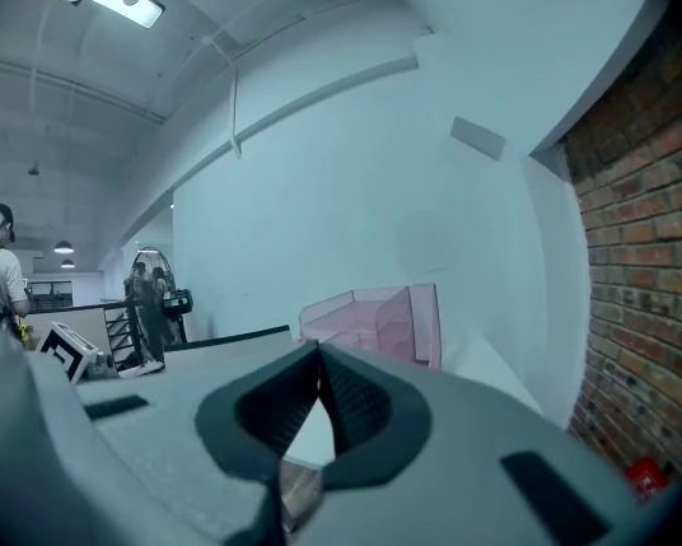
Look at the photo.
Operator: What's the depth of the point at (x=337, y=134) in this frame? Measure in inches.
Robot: 32.2 in.
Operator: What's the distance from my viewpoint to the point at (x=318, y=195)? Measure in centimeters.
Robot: 88.2 cm.
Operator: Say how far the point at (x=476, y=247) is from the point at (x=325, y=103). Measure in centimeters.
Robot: 105.0 cm.
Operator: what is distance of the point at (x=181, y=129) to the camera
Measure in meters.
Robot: 1.300 m.
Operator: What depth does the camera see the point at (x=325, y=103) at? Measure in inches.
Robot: 32.4 in.
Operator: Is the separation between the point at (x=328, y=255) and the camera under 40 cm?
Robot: No.
